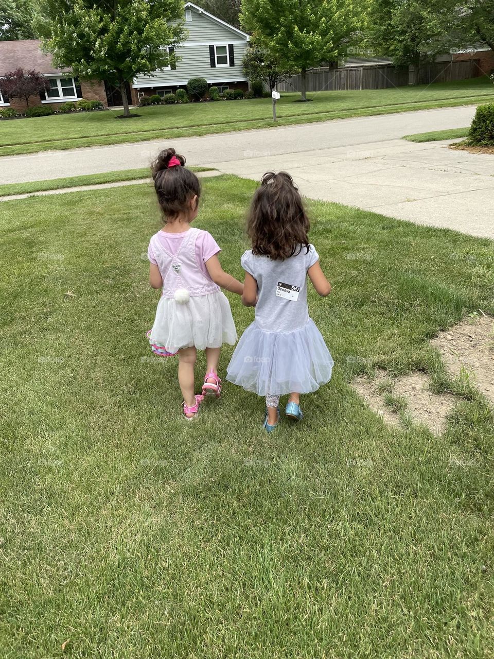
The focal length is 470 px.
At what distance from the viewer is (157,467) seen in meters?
2.37

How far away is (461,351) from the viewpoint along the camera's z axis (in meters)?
3.13

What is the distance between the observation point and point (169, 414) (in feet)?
9.21

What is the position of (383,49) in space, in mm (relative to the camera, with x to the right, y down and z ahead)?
(11297, -23169, 38531)

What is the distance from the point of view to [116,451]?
249cm

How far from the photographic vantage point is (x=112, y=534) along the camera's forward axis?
6.56ft

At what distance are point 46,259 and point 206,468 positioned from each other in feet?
13.5

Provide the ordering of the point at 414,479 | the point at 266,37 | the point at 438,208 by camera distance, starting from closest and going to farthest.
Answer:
the point at 414,479 < the point at 438,208 < the point at 266,37

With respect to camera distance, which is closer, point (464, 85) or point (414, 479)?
point (414, 479)

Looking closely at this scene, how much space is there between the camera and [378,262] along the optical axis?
4.53m

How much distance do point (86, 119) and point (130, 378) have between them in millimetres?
25938

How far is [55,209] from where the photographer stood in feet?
25.4

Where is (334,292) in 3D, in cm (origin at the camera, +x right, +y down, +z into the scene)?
(76, -32, 408)

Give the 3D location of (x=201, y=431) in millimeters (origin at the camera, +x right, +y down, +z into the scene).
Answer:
(-253, 573, 2615)

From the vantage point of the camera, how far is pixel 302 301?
2.40 meters

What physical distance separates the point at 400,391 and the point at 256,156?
990 centimetres

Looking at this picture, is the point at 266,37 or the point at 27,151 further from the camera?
the point at 266,37

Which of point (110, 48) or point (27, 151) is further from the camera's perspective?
point (110, 48)

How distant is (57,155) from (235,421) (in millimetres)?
14349

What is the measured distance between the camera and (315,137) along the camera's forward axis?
13953mm

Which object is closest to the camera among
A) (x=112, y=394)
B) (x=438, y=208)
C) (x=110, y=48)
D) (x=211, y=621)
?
(x=211, y=621)

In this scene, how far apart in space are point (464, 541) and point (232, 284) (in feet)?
5.14

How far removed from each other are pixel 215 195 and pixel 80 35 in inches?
796
